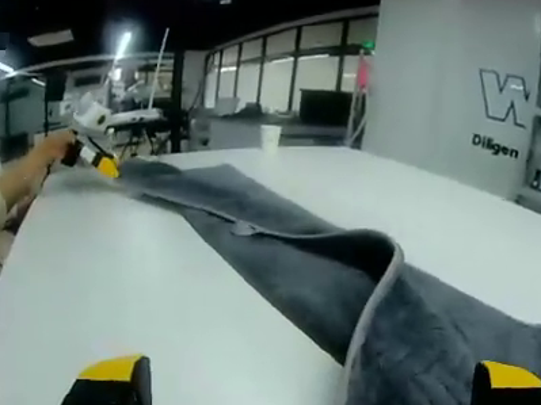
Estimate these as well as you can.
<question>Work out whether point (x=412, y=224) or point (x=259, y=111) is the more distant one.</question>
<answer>Point (x=259, y=111)</answer>
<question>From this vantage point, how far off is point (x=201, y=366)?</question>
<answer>167 millimetres</answer>
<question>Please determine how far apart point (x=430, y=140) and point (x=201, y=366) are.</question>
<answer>2775 millimetres</answer>
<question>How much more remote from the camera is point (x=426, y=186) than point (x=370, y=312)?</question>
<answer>526 millimetres</answer>
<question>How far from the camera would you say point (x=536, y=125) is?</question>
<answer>1504 millimetres</answer>
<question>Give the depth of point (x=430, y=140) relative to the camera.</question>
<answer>2363 millimetres</answer>
